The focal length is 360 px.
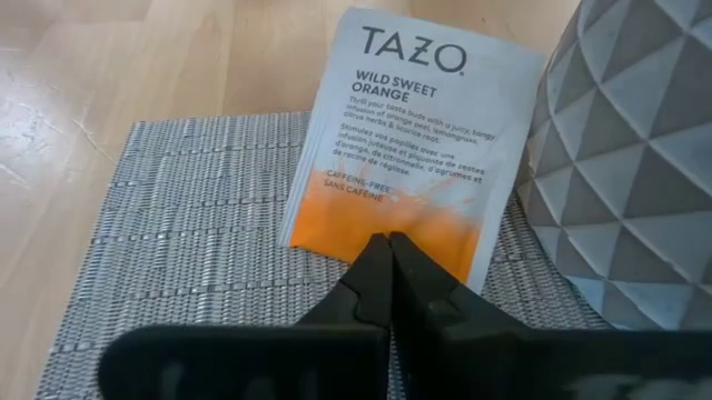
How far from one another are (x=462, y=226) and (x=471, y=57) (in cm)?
4.8

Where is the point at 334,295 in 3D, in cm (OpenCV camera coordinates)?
(-0.4, 1.8, 7.0)

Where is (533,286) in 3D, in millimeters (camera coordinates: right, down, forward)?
(51, 25, 103)

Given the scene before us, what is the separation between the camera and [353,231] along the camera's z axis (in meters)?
0.101

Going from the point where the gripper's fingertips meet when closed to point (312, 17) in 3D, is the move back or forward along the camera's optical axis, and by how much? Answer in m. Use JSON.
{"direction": "forward", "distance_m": 0.057}

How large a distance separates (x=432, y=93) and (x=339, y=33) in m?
0.034

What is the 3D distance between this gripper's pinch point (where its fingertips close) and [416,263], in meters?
0.024

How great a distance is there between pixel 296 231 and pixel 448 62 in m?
0.065

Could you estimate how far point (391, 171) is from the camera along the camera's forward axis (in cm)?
10.1

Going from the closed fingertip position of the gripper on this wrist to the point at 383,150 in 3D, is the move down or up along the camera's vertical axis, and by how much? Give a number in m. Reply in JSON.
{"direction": "up", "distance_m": 0.032}

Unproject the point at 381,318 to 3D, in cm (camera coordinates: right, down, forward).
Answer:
(0.4, 2.0, 6.2)

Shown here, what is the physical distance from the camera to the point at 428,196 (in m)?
0.099

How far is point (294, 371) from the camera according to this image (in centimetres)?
3.5

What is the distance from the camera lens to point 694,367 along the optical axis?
0.114 ft

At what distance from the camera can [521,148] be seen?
99 millimetres

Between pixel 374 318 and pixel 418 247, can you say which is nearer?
pixel 374 318

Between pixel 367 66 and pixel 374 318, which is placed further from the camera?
pixel 367 66

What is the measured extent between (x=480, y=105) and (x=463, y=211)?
1.19 inches

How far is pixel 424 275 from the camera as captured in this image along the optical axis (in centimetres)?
8.0

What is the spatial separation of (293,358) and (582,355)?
2.8 centimetres

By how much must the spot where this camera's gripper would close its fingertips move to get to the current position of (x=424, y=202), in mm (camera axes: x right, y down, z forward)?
(8, -18, -11)

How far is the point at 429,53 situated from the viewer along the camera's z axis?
4.10 inches

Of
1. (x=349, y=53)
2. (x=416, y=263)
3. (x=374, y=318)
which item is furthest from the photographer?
(x=349, y=53)

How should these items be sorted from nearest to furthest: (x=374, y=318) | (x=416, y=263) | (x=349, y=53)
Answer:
(x=374, y=318)
(x=416, y=263)
(x=349, y=53)

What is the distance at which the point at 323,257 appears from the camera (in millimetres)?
102

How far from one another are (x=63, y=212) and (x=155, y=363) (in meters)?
0.104
